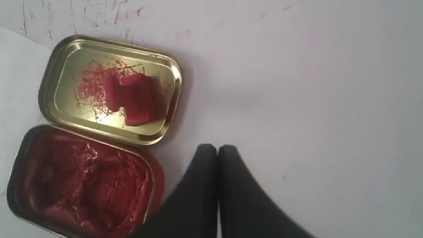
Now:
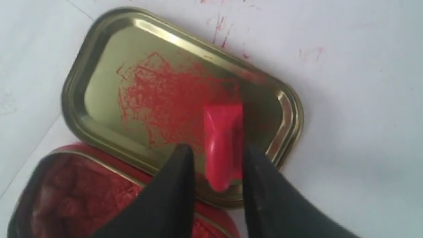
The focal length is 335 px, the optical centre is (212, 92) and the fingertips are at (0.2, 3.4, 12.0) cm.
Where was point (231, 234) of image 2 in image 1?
[151, 164]
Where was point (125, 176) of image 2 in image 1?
[79, 135]
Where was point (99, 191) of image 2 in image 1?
[65, 158]
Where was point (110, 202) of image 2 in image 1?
[73, 164]
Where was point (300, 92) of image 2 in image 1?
[180, 59]
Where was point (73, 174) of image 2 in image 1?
[48, 147]
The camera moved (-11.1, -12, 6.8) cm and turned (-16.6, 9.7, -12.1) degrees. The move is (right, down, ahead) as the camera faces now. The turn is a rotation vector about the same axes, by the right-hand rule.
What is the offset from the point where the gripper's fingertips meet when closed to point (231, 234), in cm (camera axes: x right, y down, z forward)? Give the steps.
In image 1: (151, 164)
Lens distortion: small
Without the rotation = (151, 164) rotated by (16.6, -9.7, 12.1) degrees = (87, 46)
Shift in y = 46 - 234 = -188 px
Pixels from centre = 46 - 92 = -46 px
Depth = (focal length × move down - pixels from centre × move ahead) / shift = (335 × (-12) - (-46) × 6.8) / (-188) = (-4020 - (-312.8)) / (-188) = -3707.2 / (-188) = 19.7 cm
Right of the camera = (x - centre x) × depth / focal length = (231 - 212) × 19.7 / 335 = 1.1 cm
Down from the camera = (y - centre y) × depth / focal length = (234 - 92) × 19.7 / 335 = 8.4 cm
Offset = (right, down, depth) - fingertips = (1.1, 8.4, 19.7) - (0.2, 3.4, 12.0) = (0.9, 5.0, 7.7) cm
Between the fingers? no
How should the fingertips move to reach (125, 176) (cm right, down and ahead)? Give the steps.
In image 1: (79, 135)
Lens distortion: small
Without the rotation = (79, 135) rotated by (16.6, -9.7, 12.1) degrees = (9, -2)
Shift in y = -2 - 176 = -178 px
Pixels from centre = -2 - 92 = -94 px
Depth = (focal length × move down - pixels from centre × move ahead) / shift = (335 × (-12) - (-94) × 6.8) / (-178) = (-4020 - (-639.2)) / (-178) = -3380.8 / (-178) = 19.0 cm
Right of the camera = (x - centre x) × depth / focal length = (125 - 212) × 19.0 / 335 = -4.9 cm
Down from the camera = (y - centre y) × depth / focal length = (176 - 92) × 19.0 / 335 = 4.8 cm
Offset = (right, down, depth) - fingertips = (-4.9, 4.8, 19.0) - (0.2, 3.4, 12.0) = (-5.1, 1.4, 7.0) cm
Between the fingers? no
